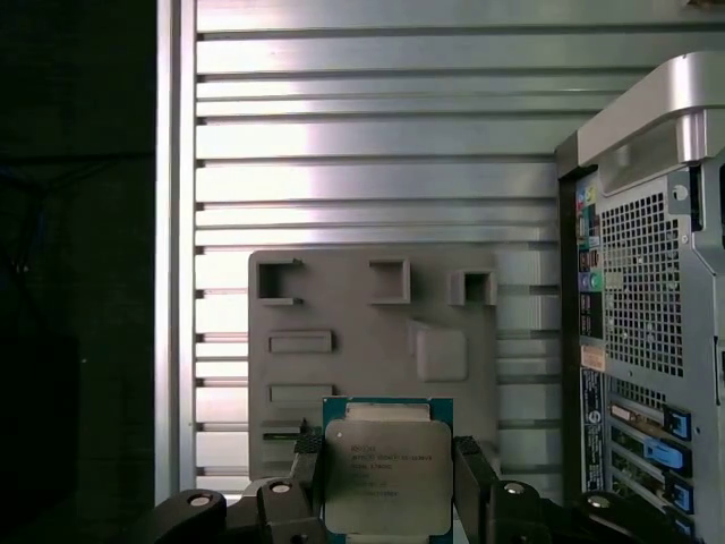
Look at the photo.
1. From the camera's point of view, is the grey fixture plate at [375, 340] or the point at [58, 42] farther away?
The point at [58, 42]
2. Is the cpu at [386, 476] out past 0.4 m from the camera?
No
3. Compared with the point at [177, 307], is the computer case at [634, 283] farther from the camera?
No
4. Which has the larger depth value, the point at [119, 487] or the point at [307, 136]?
The point at [119, 487]
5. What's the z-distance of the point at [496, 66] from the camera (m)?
Approximately 0.410 m
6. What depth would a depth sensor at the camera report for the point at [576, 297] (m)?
Approximately 0.381 m
